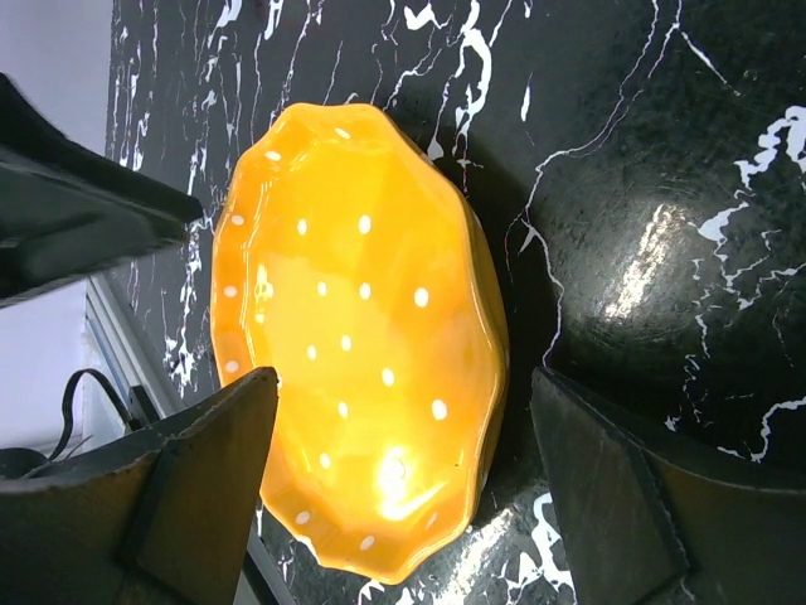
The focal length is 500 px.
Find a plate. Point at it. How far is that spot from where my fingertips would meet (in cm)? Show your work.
Where the fingertips would meet: at (402, 372), depth: about 14.9 cm
Plate: at (359, 328), depth: about 20.5 cm
Forward = object depth - fingertip depth = 20.5 - 14.9 = 5.6 cm
Right of the fingertips: about -1.8 cm
Down from the fingertips: about -1.1 cm
Total distance = sqrt(forward^2 + right^2 + down^2) = sqrt(5.6^2 + (-1.8)^2 + (-1.1)^2) = 6.0 cm
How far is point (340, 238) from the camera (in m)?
0.210
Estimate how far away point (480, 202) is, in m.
0.169
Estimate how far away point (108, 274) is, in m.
0.524
